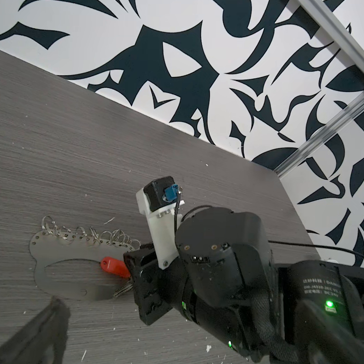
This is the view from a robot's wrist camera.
Looking down the gripper's axis, how far ahead of the tips is the metal key at (123, 290), in mm? Tell me briefly. Estimated 176 millimeters.
hmm, the metal key at (123, 290)... left of my hand or right? Tell me briefly. I'm going with left.
